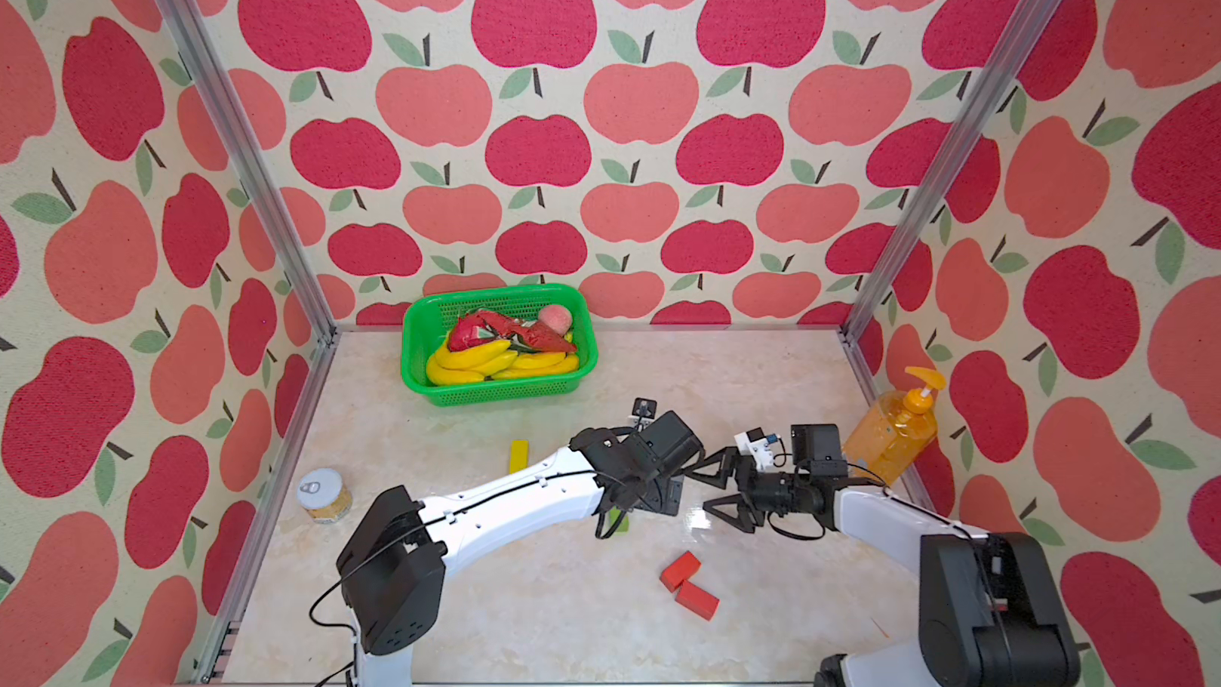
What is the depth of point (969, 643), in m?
0.444
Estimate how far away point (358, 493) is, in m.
0.981
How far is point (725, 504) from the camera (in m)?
0.898
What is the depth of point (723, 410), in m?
1.100
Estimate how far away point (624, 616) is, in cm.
84.9
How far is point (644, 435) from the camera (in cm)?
63.6
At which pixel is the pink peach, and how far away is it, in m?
(558, 316), 1.156 m
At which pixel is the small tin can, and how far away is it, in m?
(322, 492), 0.918 m
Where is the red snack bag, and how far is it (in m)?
(485, 328), 1.100 m
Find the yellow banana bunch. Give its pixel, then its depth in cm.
(482, 362), 106.4 cm
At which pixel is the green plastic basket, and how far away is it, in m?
(430, 315), 1.153 m
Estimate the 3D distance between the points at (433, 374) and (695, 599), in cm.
64.1
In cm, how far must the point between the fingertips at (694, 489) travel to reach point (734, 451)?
10.5
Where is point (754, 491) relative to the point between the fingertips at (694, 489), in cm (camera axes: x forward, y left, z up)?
-8.0, -6.8, 1.3
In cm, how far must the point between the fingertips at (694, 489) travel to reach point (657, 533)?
10.9
